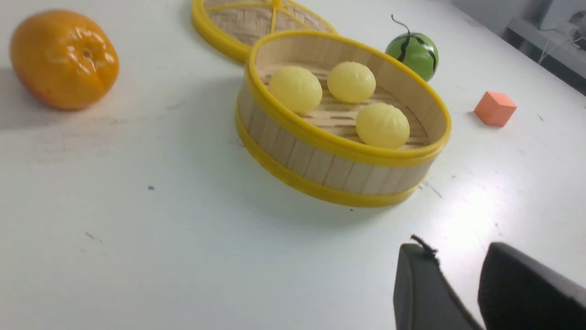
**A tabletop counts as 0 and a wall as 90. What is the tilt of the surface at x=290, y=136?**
87°

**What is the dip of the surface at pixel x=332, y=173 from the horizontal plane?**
87°

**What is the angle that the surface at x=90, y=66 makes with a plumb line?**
41°

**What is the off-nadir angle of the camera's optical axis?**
52°

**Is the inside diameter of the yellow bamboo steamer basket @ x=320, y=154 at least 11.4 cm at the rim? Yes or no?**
Yes

